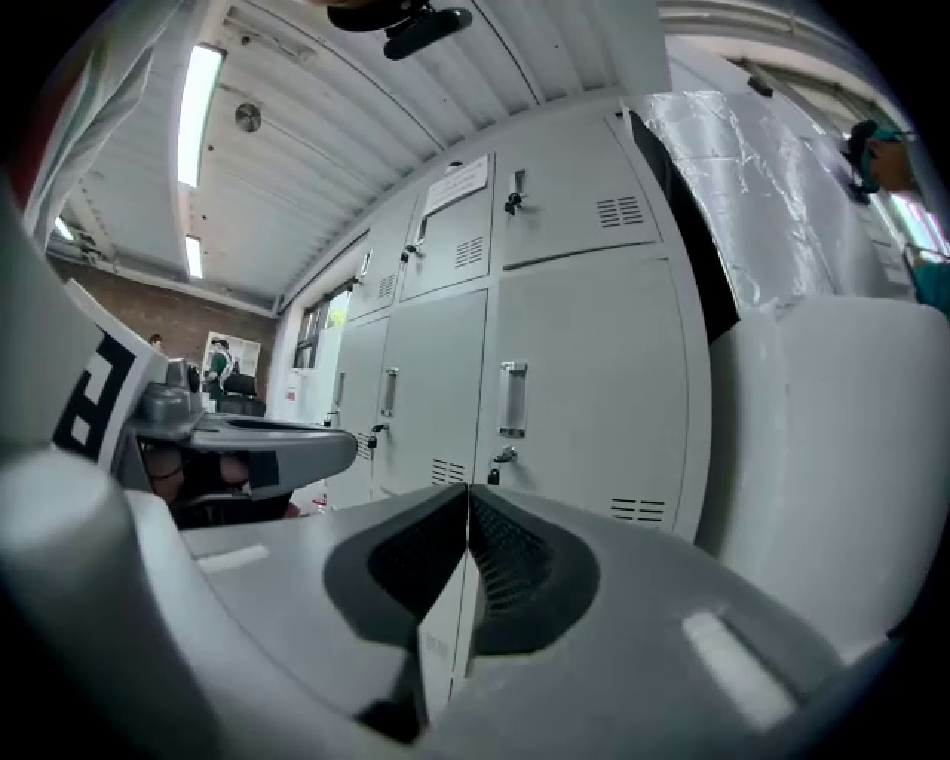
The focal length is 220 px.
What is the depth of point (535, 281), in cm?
33.9
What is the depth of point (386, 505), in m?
0.08
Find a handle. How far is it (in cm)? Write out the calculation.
Location: (512, 397)
Endpoints: (511, 437), (513, 362)
Size in the image = sqrt((513 - 511)^2 + (437 - 362)^2) = 75 px
True size: about 10.8 cm
Depth = focal length * true size / size in the image = 220 * 10.8 / 75 = 31.7 cm
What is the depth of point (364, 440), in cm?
53.9
